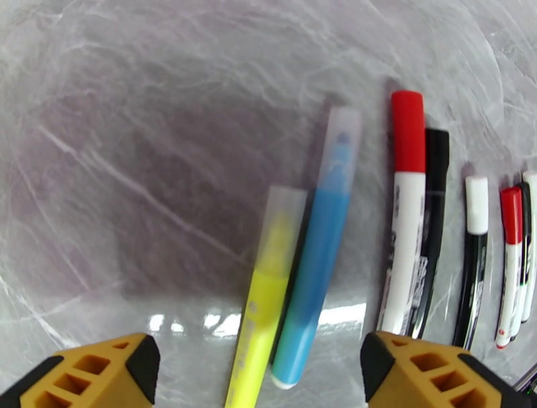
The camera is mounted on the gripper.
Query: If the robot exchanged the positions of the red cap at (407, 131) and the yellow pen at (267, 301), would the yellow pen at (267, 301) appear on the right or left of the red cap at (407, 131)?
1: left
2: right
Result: 2
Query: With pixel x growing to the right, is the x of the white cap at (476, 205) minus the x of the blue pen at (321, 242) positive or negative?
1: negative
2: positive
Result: 2
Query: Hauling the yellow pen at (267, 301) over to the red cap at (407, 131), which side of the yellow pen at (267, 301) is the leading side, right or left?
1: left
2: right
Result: 2
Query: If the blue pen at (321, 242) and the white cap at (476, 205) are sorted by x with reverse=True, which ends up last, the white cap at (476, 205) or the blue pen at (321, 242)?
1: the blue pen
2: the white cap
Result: 1
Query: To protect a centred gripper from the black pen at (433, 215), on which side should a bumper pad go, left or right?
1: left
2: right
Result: 2
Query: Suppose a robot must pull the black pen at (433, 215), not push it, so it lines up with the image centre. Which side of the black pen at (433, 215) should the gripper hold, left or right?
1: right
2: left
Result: 2
